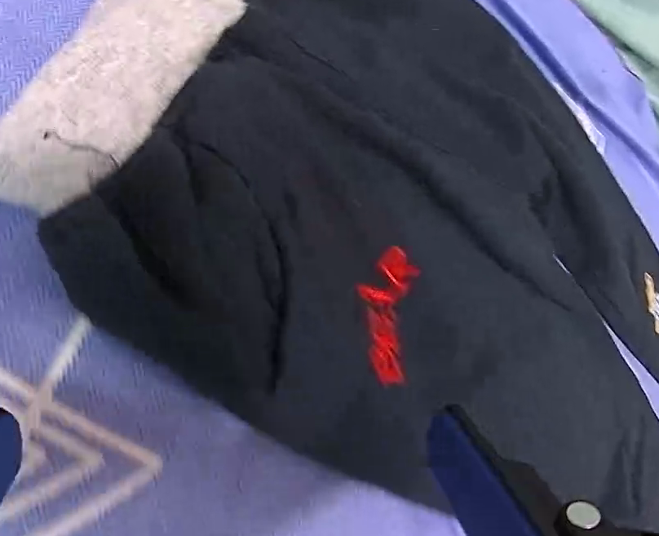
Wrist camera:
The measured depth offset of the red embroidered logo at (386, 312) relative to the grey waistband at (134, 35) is four centimetres.
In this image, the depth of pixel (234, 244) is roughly fourteen centimetres.
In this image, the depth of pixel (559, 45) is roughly forty-three centimetres.
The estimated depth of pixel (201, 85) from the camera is fourteen centimetres.
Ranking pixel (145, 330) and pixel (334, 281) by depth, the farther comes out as pixel (334, 281).
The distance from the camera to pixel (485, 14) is twenty-nine centimetres.
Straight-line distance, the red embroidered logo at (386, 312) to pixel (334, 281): three centimetres.
